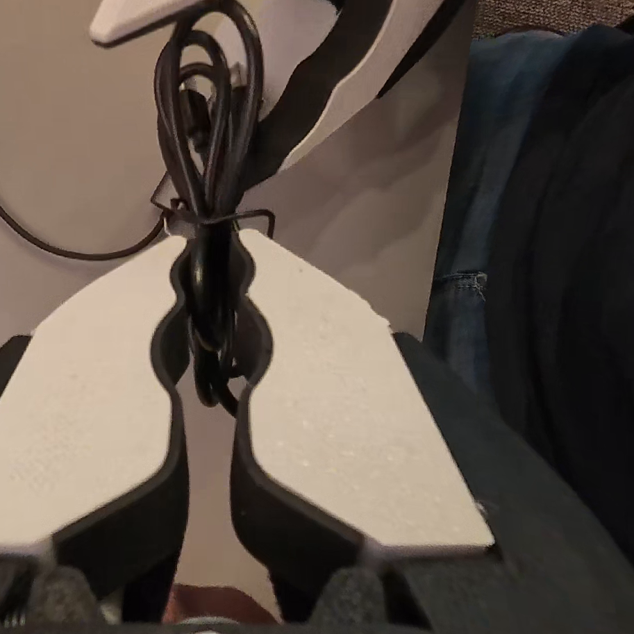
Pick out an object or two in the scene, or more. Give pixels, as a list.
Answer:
- bundled black USB cable (208,114)

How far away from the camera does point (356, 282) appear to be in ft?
1.240

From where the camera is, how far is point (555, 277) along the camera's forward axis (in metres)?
0.367

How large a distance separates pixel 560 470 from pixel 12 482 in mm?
371

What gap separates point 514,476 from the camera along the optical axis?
0.078 metres

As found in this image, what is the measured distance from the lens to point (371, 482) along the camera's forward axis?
0.241 feet

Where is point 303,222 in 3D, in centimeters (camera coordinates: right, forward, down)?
(-1.2, 37.1, -6.4)

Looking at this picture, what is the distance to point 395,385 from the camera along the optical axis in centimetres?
8.8

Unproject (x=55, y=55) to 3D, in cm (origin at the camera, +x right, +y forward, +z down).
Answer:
(-17.5, 33.7, -17.6)

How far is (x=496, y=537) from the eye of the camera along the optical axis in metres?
0.070

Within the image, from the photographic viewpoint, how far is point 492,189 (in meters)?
0.432

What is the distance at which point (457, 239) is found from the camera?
43.2 cm

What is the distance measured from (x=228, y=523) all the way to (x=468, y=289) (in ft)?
0.747
